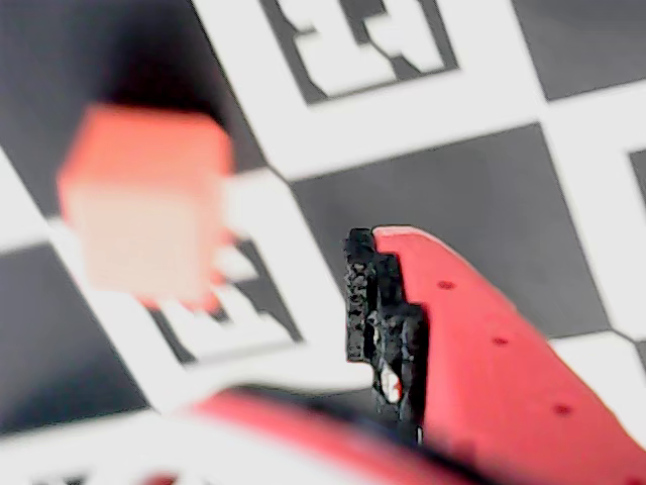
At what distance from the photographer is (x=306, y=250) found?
0.194 metres

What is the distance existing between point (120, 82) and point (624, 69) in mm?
130

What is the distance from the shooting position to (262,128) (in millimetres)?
177

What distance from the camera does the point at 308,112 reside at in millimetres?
173

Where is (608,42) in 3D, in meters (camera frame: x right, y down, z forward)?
(0.063, -0.047, 0.155)

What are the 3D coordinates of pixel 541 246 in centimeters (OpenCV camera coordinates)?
(5.5, 0.2, 18.5)

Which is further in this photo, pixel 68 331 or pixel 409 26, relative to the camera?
pixel 68 331

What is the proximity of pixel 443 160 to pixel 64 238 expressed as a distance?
11.9 centimetres

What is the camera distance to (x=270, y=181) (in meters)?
0.185

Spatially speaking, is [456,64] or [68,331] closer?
[456,64]

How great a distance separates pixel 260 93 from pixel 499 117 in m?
0.062

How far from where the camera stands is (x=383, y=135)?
174 millimetres

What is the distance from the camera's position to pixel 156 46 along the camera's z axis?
0.167 m

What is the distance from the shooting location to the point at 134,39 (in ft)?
0.548

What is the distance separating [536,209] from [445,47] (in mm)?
51

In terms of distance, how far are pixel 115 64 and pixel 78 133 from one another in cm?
2.5

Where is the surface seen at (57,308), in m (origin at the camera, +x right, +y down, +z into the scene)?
(-0.097, 0.024, 0.218)

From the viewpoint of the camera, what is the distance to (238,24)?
163mm

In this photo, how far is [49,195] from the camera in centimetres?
19.5
